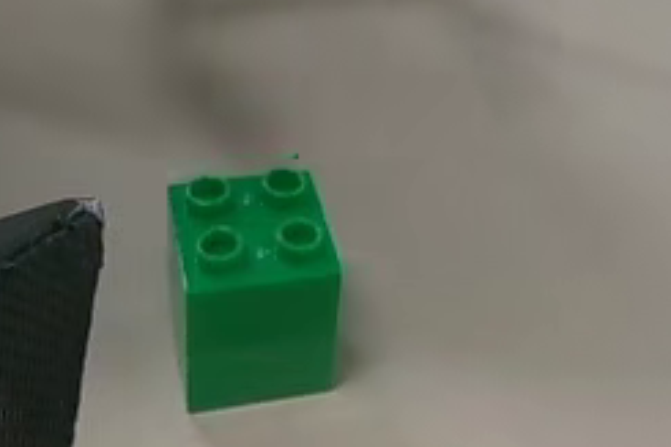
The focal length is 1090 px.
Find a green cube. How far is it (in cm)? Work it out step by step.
Pixel: (256, 250)
Endpoints: (245, 177), (270, 398)
Size in the image = √((270 − 245)² + (398 − 177)²) = 222 px
Actual size ≈ 4.5 cm
Depth = focal length × actual size ÷ size in the image = 1090 × 4.5 ÷ 222 = 22.1 cm
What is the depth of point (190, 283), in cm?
20.0
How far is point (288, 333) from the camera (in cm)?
21.2
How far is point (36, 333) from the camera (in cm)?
8.4
